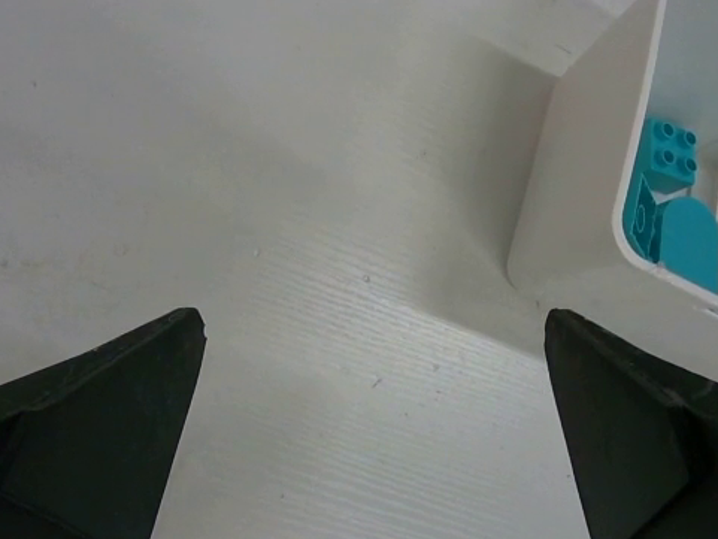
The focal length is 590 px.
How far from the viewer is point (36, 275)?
8.69 inches

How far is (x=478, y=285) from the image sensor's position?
0.275 m

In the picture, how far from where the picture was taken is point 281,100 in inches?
10.28

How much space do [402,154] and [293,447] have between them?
139 millimetres

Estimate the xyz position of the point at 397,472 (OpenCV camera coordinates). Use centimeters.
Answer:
(1.7, 8.6, 24.8)

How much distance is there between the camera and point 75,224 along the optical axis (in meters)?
0.228

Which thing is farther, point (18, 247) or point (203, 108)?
point (203, 108)

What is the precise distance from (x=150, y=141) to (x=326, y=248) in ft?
0.274

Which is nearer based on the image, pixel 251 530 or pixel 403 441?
pixel 251 530

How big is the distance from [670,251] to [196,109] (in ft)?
0.746

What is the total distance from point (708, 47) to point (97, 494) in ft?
0.978

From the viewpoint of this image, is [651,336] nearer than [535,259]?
No

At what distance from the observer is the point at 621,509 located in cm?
9.8

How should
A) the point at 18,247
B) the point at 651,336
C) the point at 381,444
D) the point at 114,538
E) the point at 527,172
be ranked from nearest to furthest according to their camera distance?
the point at 114,538
the point at 18,247
the point at 381,444
the point at 651,336
the point at 527,172

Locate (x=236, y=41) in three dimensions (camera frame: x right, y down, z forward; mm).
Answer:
(-54, -101, 260)

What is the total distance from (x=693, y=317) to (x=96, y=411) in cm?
21.6

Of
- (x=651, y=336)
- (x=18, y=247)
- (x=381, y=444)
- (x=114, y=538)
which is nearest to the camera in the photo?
(x=114, y=538)

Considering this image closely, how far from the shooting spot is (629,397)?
0.094 metres

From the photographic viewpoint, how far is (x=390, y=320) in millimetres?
259

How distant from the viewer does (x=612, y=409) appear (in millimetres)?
101

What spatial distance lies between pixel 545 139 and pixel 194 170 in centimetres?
17.1

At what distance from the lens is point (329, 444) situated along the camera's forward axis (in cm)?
24.1

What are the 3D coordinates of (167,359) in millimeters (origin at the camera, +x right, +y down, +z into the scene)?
(-41, 19, 129)
